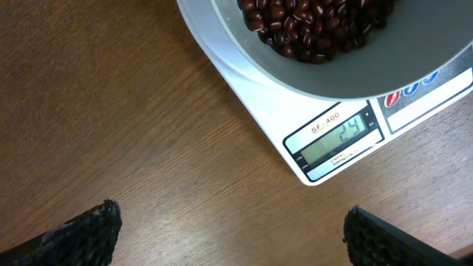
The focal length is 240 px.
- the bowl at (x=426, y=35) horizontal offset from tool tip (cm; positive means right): +9
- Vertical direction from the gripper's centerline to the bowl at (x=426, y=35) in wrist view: up
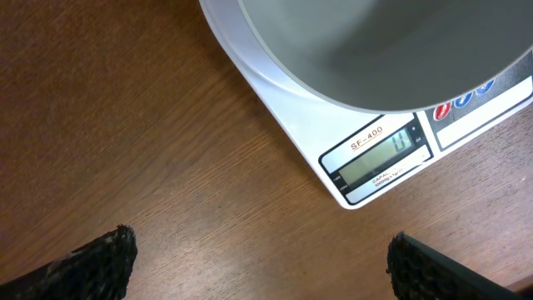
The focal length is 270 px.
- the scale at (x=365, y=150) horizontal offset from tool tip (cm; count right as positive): +7
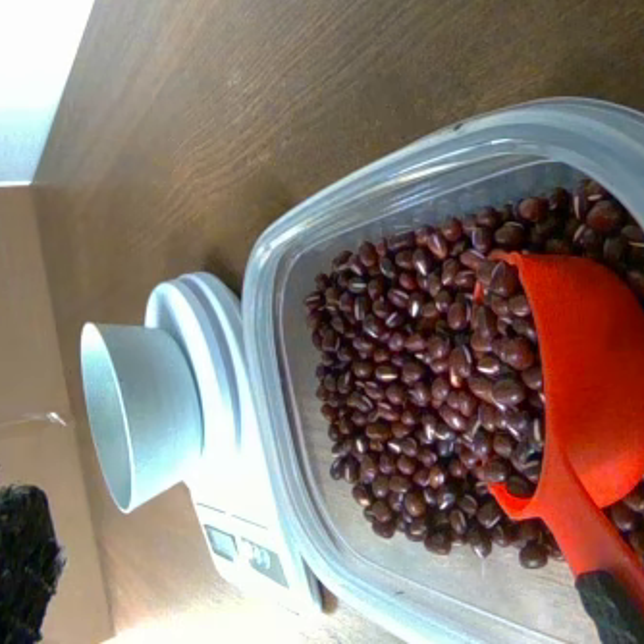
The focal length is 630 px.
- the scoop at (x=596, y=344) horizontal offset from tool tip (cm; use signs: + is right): +5
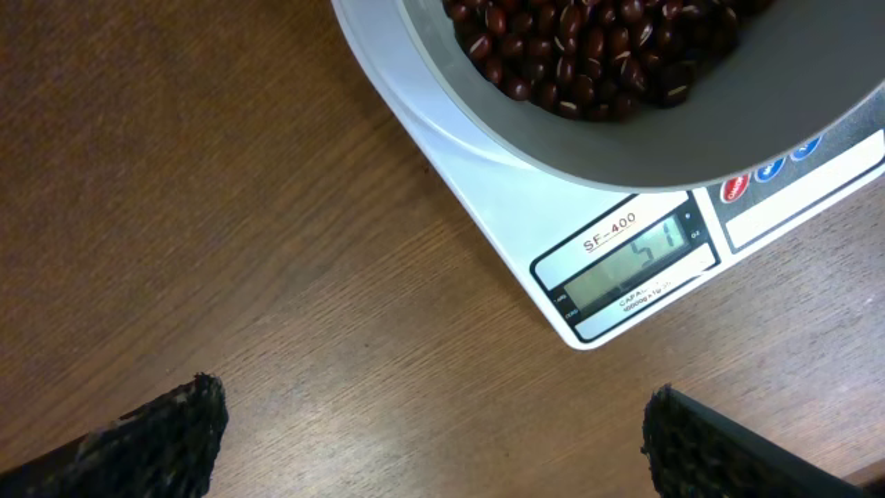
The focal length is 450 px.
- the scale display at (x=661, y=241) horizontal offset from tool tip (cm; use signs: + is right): +9
